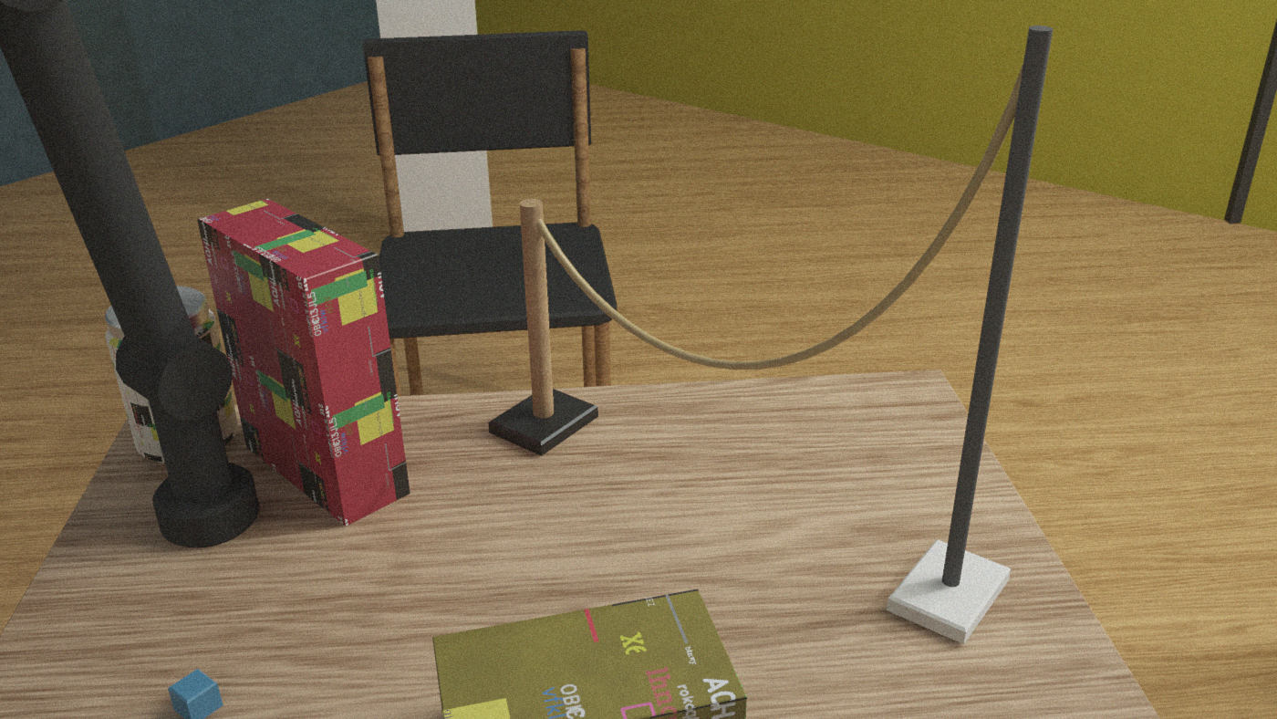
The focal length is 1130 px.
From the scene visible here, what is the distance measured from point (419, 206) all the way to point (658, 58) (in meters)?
1.809

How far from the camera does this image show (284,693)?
0.755 metres

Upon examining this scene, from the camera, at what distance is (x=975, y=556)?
84.9 centimetres

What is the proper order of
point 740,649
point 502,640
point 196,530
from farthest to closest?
1. point 196,530
2. point 740,649
3. point 502,640

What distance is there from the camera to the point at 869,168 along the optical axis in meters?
3.929

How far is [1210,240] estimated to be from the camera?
11.027 ft

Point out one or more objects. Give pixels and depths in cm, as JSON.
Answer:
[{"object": "box", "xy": [308, 355], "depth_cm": 84.2}]

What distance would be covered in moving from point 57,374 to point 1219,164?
10.868 feet

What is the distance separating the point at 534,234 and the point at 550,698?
41.0 cm

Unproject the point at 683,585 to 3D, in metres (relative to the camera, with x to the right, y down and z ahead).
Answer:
(0.034, 0.169, 0.846)

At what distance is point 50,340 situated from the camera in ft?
9.452

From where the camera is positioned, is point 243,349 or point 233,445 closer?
point 243,349

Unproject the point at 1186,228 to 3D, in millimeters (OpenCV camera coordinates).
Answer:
(1670, -399, 3441)

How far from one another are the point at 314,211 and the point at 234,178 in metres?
0.469

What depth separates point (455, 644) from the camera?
698mm

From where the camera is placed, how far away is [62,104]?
70.8cm

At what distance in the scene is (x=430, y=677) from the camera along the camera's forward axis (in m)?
0.766

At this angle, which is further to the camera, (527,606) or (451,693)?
(527,606)
